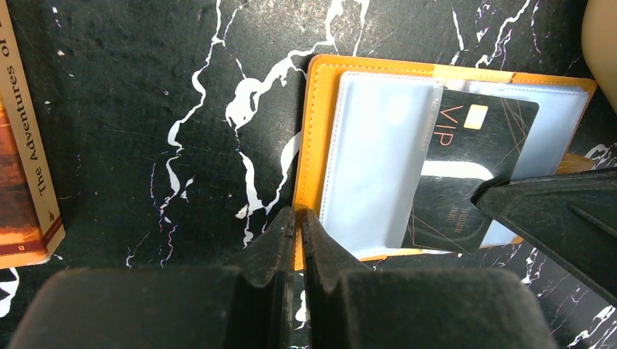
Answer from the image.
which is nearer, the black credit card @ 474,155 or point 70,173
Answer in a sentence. Of the black credit card @ 474,155 and point 70,173, the shallower in depth is point 70,173.
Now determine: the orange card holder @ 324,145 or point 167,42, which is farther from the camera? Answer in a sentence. Comparing point 167,42 and the orange card holder @ 324,145, the more distant object is the orange card holder @ 324,145.
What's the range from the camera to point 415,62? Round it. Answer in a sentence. Point 415,62 is at a depth of 13 centimetres.
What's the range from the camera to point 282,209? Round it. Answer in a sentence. In camera coordinates, point 282,209 has a depth of 14 centimetres.
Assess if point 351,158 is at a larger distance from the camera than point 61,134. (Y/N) Y
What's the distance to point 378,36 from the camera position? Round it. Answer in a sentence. In camera coordinates, point 378,36 has a depth of 13 centimetres.
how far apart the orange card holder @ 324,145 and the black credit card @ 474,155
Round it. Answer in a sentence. The orange card holder @ 324,145 and the black credit card @ 474,155 sit about 8 centimetres from each other.
